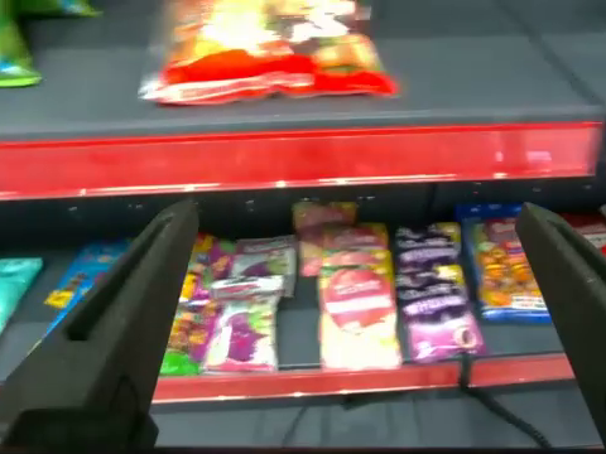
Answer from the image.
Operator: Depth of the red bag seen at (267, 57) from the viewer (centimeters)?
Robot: 30.2
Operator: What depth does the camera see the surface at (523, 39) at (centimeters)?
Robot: 37.2
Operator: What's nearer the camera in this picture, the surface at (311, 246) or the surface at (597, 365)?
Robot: surface at (597, 365)
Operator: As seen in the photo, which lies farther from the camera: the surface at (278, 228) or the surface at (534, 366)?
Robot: surface at (278, 228)
